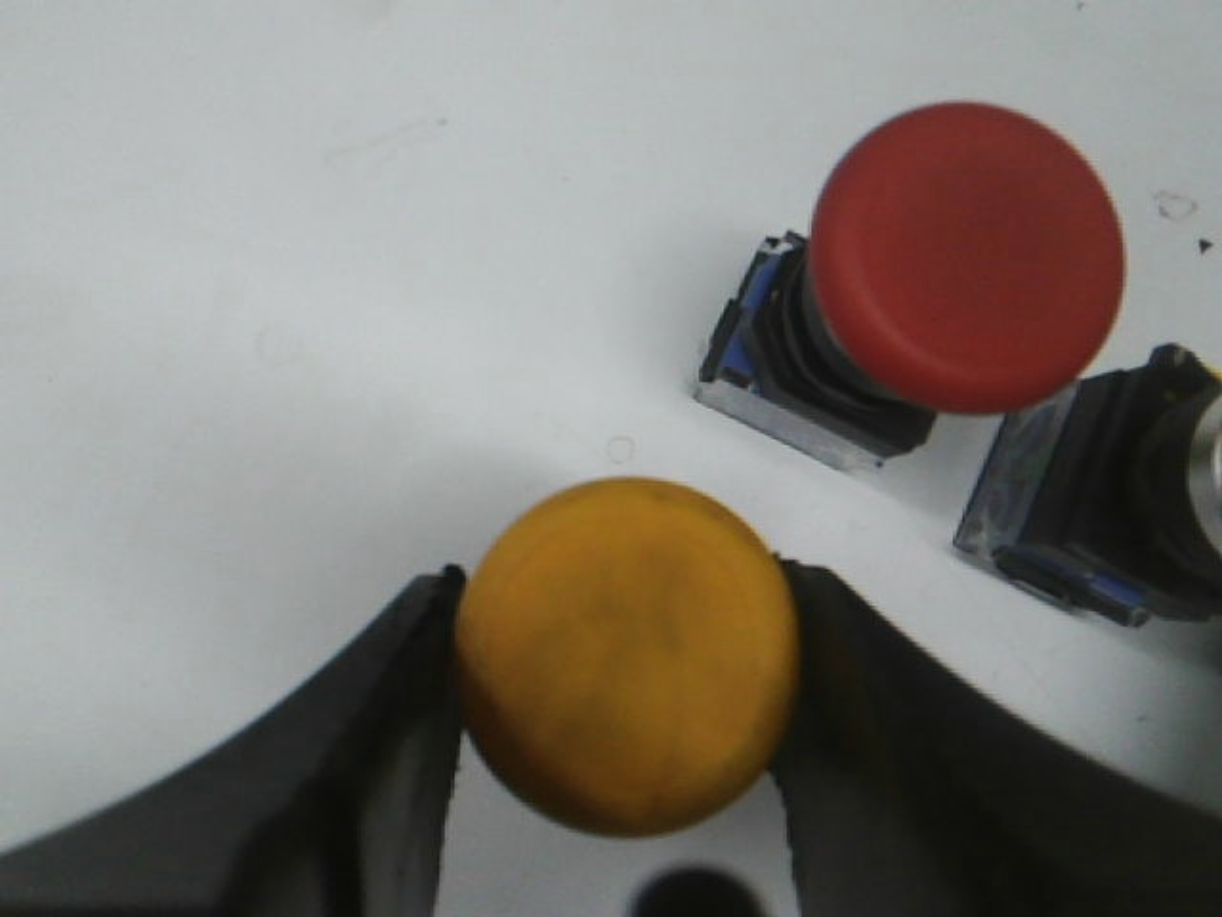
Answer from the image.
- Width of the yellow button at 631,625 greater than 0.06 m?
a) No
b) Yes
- a)
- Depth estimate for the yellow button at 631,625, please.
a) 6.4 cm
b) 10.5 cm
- b)
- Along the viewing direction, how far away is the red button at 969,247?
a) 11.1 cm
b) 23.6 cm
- a)
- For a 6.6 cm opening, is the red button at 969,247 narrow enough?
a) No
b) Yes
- b)
